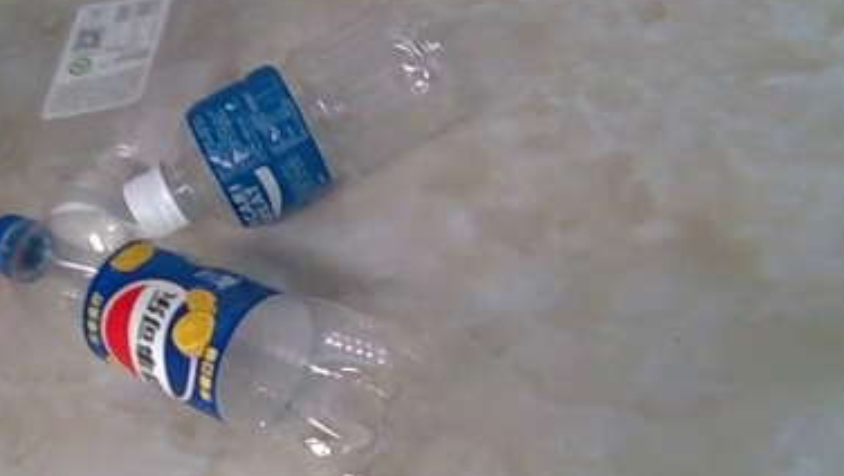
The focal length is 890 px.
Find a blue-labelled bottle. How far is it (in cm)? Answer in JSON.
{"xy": [315, 120], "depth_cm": 40.4}
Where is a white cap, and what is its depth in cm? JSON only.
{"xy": [156, 209], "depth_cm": 40.1}
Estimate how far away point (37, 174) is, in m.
0.511
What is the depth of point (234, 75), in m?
0.499
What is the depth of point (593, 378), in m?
0.332
